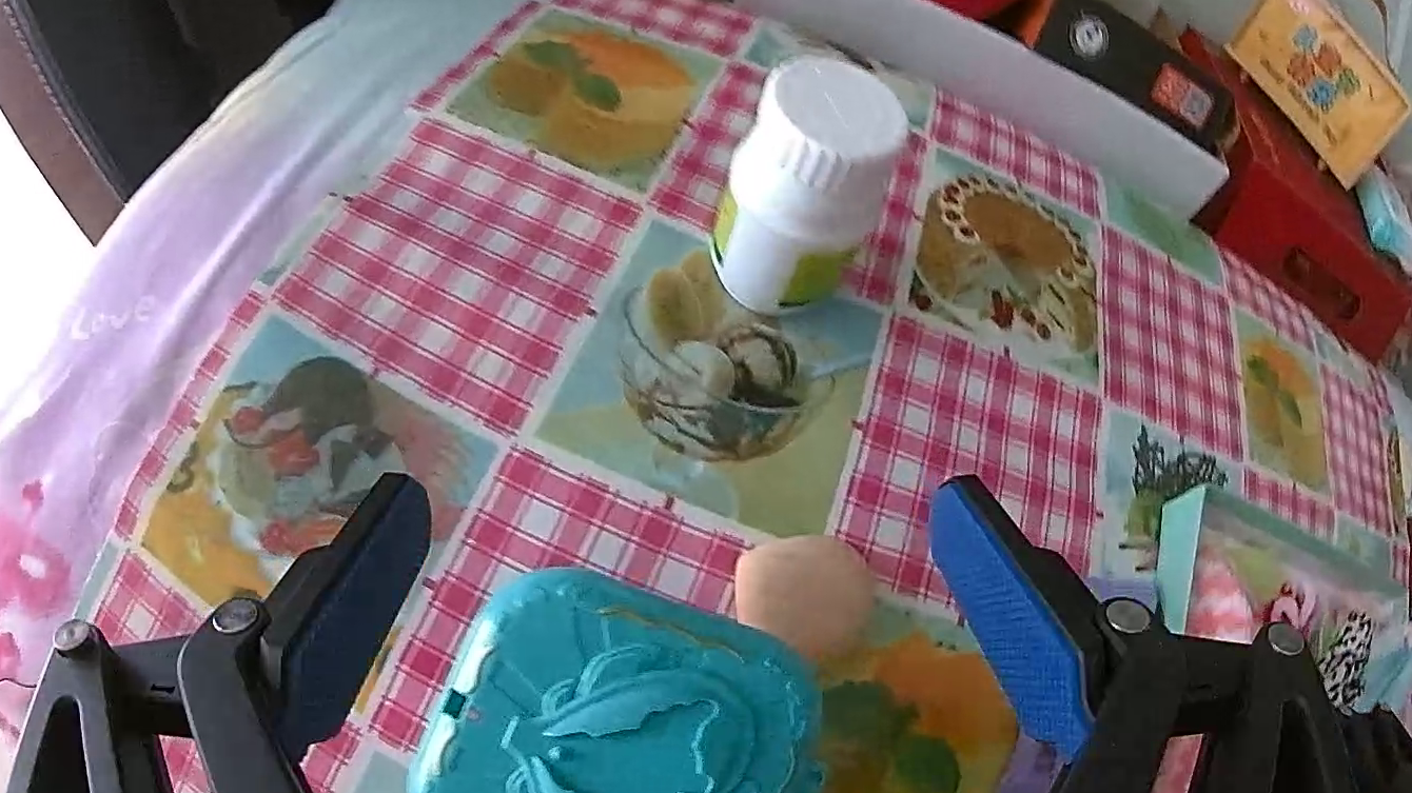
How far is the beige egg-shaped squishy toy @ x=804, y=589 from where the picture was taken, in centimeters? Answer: 19.8 cm.
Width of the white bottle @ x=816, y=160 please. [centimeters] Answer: 5.7 cm.
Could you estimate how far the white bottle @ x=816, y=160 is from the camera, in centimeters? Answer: 19.5 cm.
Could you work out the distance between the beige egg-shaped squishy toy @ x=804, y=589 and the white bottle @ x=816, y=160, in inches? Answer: 5.5 in.
